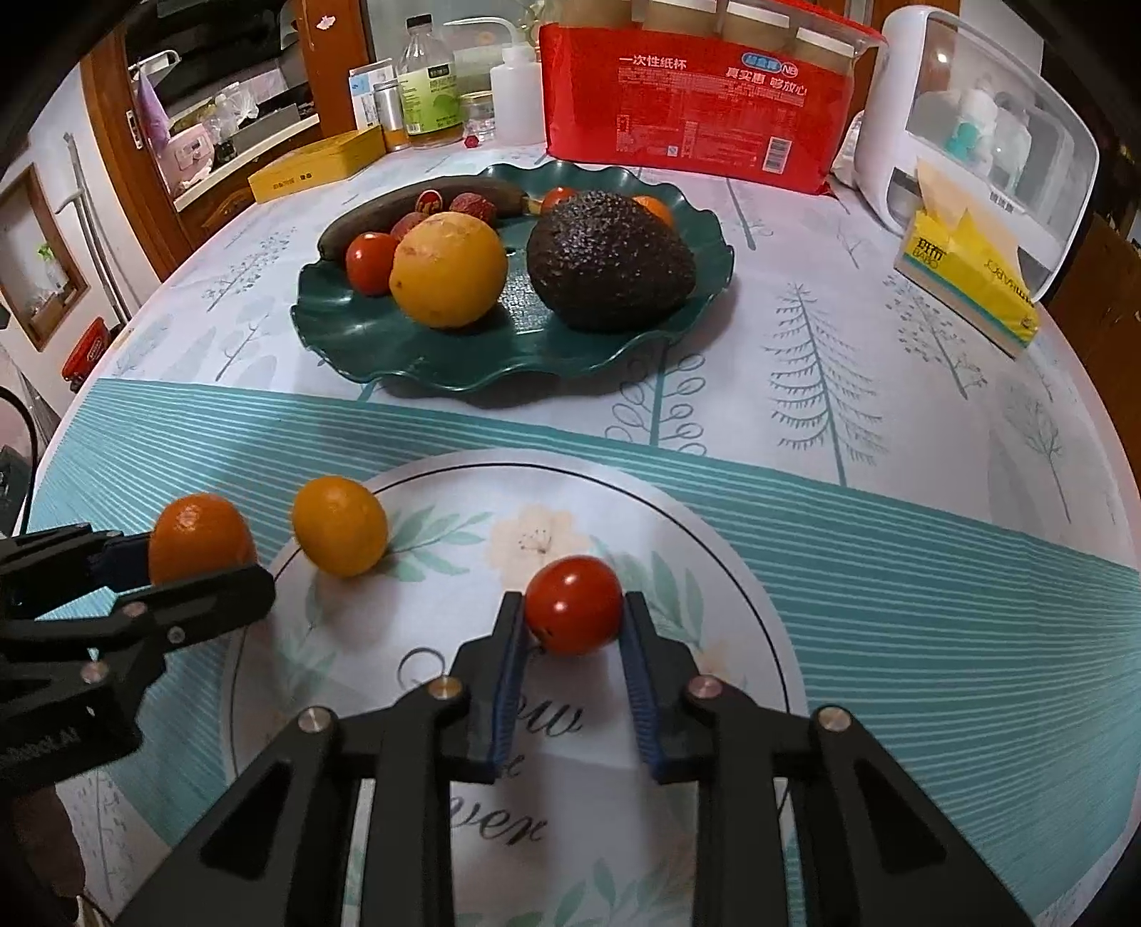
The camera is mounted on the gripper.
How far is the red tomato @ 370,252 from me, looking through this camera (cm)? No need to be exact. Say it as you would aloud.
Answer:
Nineteen centimetres.
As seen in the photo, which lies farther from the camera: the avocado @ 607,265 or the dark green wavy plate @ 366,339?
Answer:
The dark green wavy plate.
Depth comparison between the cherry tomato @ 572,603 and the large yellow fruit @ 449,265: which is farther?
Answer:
The large yellow fruit.
